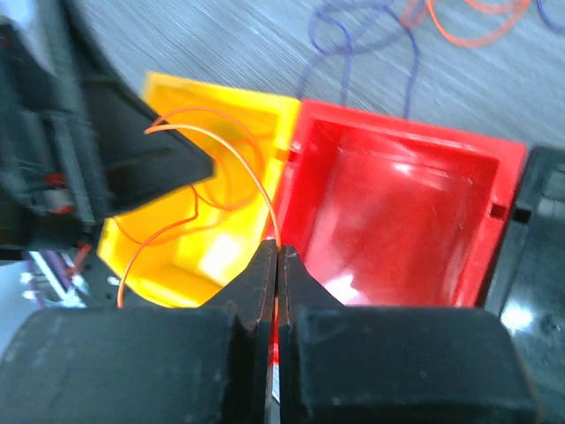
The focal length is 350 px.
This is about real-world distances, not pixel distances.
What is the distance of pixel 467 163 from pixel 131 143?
185mm

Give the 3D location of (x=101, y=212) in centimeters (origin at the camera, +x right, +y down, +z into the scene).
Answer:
(-8.3, 0.0, 15.8)

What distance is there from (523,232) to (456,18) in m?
0.175

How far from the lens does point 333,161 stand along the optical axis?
0.868ft

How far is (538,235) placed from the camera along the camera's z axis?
0.159m

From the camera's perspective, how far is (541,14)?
0.230 metres

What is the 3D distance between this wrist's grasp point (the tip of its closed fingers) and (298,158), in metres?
0.073

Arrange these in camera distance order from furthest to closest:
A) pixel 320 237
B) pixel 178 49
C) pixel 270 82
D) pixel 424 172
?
1. pixel 178 49
2. pixel 270 82
3. pixel 320 237
4. pixel 424 172

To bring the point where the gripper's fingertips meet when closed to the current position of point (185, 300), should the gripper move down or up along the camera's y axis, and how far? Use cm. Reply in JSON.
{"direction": "down", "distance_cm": 5.1}

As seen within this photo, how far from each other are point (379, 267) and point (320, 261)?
0.045 metres

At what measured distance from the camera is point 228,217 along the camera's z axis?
30.4cm

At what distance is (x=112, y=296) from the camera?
1.124ft

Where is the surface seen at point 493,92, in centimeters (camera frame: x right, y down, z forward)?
(14.6, -8.3, 23.8)

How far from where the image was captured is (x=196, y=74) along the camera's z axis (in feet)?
1.069

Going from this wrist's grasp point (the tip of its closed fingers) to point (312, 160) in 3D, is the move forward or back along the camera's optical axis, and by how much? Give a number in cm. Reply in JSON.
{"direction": "forward", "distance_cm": 7.1}

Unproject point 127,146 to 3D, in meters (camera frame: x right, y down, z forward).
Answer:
(-0.078, -0.032, 0.171)

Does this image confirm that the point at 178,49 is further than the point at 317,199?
Yes

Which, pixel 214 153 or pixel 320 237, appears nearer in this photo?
pixel 320 237

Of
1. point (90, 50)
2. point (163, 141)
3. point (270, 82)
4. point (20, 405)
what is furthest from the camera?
point (270, 82)

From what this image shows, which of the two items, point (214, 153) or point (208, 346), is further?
point (214, 153)

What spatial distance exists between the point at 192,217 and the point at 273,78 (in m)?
0.142

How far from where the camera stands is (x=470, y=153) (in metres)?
0.173

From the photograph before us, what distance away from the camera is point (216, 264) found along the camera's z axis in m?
0.306

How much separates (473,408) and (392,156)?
238mm

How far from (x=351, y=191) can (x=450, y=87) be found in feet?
0.337

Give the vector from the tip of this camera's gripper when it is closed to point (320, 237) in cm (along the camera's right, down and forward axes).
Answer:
(3.2, 0.2, 12.3)

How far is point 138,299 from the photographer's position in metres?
0.336
